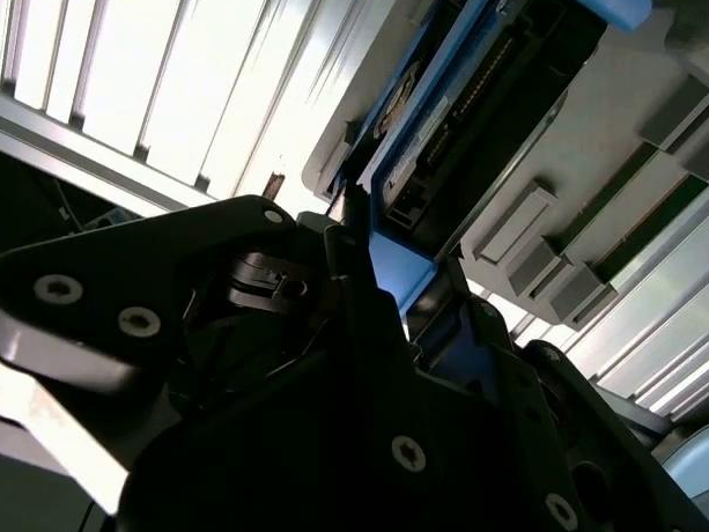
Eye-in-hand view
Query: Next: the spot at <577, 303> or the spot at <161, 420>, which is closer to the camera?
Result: The spot at <161, 420> is the nearer one.
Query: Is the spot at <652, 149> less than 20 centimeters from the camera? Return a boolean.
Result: false
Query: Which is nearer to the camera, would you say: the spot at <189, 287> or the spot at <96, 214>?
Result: The spot at <189, 287> is nearer the lens.
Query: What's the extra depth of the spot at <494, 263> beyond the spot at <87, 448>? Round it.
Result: Something like 22 centimeters.
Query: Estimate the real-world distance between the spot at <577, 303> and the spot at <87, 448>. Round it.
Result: Just about 28 centimeters.
